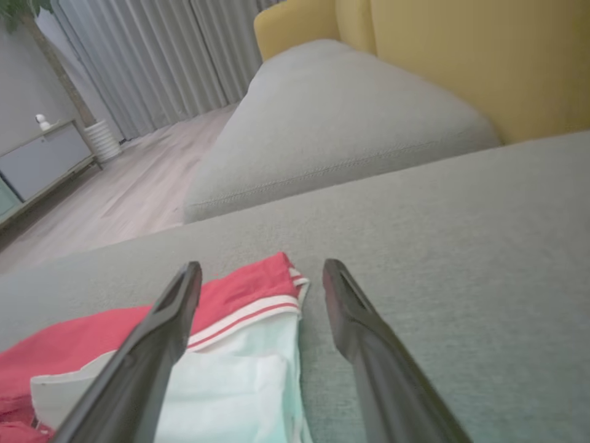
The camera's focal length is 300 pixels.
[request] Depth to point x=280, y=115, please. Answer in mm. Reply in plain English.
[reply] In this image, the depth of point x=280, y=115 is roughly 729 mm.
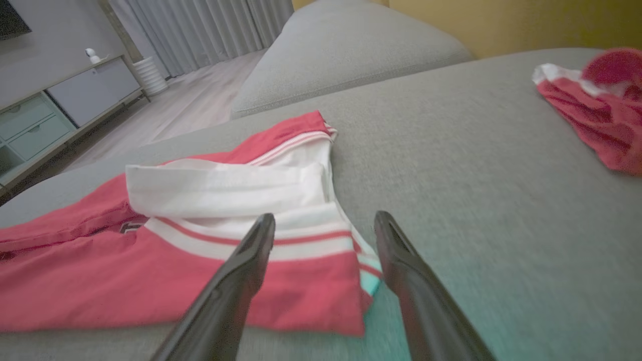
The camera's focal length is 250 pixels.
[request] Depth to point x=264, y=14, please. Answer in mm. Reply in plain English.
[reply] In this image, the depth of point x=264, y=14 is roughly 2967 mm.
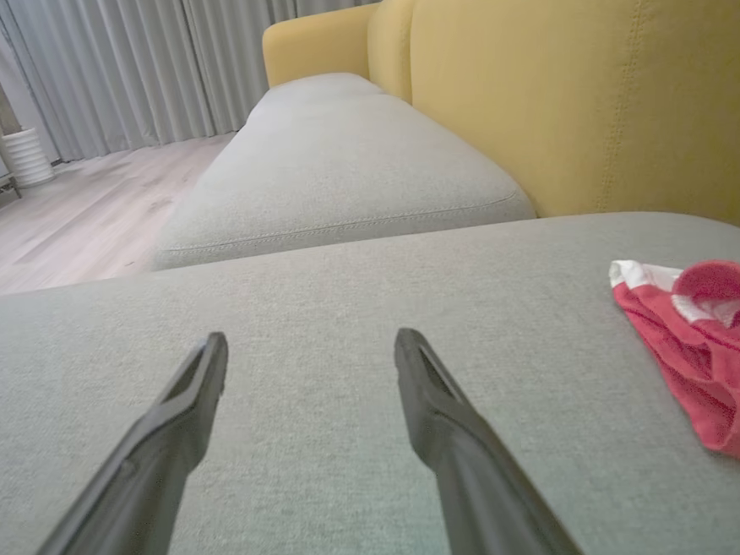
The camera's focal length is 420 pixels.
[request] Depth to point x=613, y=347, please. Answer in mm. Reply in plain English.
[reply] In this image, the depth of point x=613, y=347 is roughly 242 mm.
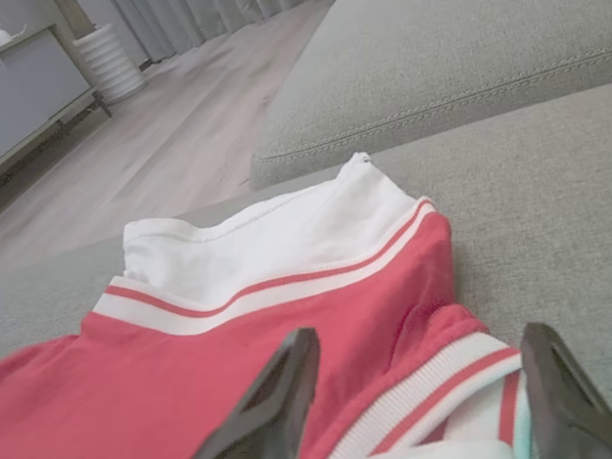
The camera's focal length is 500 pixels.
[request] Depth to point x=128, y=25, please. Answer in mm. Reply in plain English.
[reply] In this image, the depth of point x=128, y=25 is roughly 3860 mm.
